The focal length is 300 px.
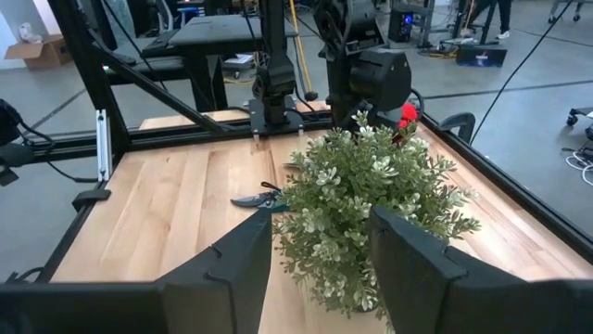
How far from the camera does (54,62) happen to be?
4582mm

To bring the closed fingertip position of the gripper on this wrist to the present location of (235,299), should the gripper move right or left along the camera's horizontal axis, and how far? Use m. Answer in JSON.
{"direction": "left", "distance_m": 0.022}

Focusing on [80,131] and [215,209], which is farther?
[80,131]

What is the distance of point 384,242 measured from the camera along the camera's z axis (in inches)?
3.58

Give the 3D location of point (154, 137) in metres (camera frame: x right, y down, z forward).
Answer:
(-0.336, -0.075, 0.721)

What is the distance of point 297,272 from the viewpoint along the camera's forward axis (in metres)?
0.272

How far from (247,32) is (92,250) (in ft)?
2.936

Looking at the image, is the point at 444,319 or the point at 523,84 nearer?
the point at 444,319

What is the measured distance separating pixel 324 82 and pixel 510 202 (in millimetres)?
3263

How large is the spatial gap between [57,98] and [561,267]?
177.62 inches

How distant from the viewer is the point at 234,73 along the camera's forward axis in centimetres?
375.4

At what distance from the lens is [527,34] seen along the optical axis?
15.564 ft

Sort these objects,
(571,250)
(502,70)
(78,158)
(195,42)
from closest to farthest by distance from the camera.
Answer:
(571,250)
(78,158)
(195,42)
(502,70)

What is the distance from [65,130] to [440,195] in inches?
137.28

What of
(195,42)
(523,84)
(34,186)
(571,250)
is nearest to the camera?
(571,250)

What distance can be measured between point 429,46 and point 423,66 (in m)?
0.887

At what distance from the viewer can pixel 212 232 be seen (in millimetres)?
473

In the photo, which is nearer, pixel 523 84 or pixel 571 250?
pixel 571 250

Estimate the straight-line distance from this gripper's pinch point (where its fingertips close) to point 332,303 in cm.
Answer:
16.4

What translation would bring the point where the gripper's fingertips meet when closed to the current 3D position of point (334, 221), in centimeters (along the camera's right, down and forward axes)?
(2.5, 2.7, 15.4)

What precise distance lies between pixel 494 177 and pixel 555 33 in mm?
6398

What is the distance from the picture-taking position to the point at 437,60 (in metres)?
4.123

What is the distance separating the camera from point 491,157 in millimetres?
2151

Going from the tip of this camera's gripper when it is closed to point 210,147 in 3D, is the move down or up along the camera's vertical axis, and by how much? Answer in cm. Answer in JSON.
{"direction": "up", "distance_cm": 7.0}

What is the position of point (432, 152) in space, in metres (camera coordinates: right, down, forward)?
(0.294, -0.035, 0.636)

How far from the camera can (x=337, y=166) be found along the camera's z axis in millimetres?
264

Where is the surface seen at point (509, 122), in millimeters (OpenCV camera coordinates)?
(1866, -408, 2577)
